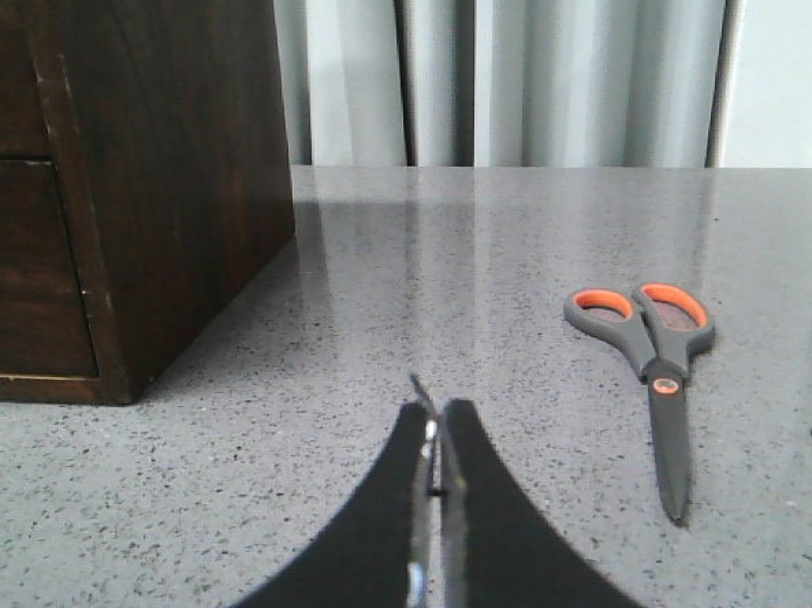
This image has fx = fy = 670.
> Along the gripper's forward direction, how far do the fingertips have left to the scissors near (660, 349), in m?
About 0.196 metres.
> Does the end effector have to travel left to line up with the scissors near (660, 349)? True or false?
False.
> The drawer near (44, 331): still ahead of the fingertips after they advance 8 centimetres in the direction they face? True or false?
True.
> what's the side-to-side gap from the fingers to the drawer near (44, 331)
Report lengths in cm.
Just about 17.2 centimetres left.
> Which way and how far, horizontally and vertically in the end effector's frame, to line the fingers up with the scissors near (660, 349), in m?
You'd move 0.110 metres right and 0.084 metres down.
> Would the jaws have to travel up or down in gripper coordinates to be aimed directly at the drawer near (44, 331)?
Go down.
